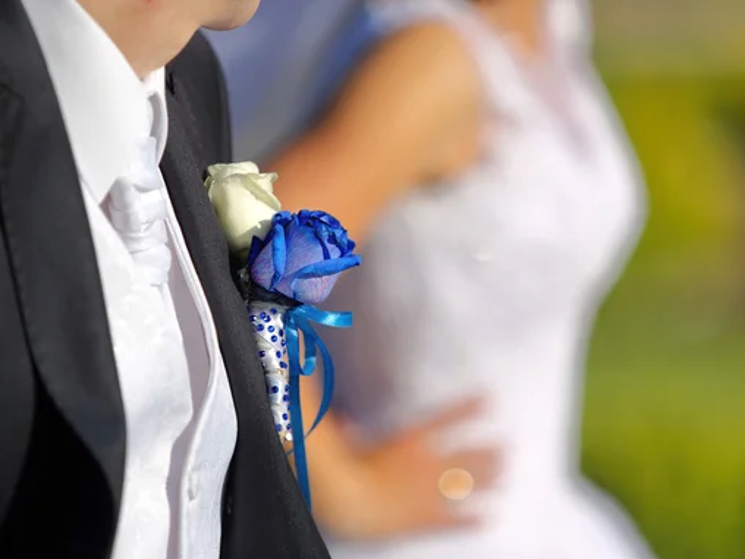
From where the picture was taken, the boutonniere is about 0.646 meters away.
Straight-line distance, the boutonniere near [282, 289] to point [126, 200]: 0.095 meters.
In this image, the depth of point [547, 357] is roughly 0.947 meters.
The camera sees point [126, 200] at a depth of 0.572 meters.
